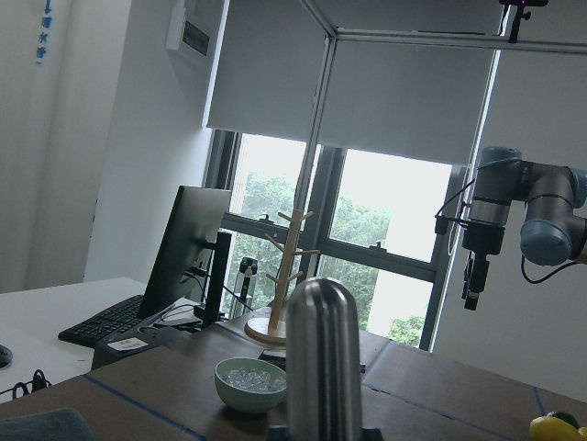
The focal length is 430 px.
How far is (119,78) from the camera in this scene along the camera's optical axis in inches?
87.81

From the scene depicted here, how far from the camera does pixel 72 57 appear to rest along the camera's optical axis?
2277mm

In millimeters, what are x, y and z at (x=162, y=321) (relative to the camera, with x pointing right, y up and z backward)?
(-410, -307, -1336)

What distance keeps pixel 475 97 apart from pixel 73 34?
221.9cm

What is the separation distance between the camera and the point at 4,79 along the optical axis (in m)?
2.35

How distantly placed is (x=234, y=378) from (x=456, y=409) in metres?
0.49

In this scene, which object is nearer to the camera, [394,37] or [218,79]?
[394,37]

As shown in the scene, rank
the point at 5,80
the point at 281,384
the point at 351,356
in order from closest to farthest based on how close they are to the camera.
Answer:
the point at 351,356, the point at 281,384, the point at 5,80

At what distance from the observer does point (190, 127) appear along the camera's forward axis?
2.89m

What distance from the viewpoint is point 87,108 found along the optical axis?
2.26 meters

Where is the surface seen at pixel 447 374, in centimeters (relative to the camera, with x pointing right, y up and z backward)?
(40.5, -40.0, -112.8)

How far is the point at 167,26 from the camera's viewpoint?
2.48 metres

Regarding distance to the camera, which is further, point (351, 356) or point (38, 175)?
point (38, 175)

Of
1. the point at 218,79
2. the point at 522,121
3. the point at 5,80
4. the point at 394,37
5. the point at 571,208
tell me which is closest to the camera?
the point at 571,208

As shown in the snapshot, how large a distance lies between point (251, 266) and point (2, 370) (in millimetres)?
738

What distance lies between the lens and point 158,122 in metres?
2.58

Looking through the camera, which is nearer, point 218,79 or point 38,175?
point 38,175

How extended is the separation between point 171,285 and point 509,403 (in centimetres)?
87.0

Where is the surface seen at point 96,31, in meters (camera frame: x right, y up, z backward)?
(-1.037, 1.005, -2.237)

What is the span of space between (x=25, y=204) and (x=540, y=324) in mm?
2821

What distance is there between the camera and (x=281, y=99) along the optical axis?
9.408 feet

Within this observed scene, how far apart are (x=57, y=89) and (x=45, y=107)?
0.12 meters

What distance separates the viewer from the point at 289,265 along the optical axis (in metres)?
1.18
